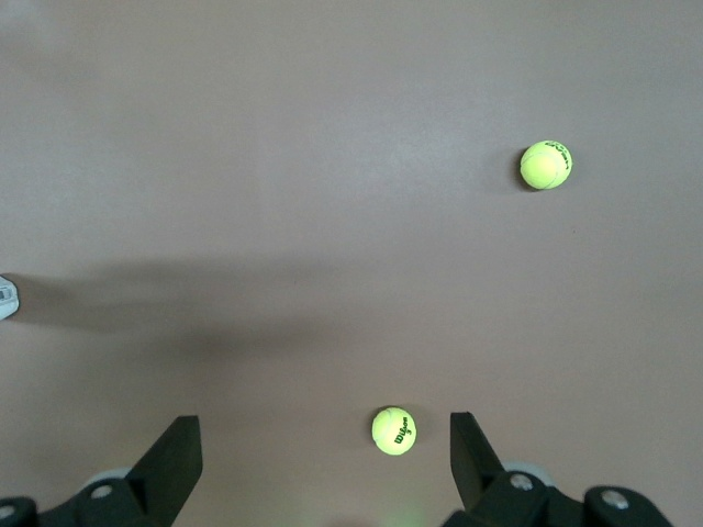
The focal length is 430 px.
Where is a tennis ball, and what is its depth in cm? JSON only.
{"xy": [545, 164], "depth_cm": 57.8}
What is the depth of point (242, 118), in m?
0.617
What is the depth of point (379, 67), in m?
0.606
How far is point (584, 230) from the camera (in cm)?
64.6
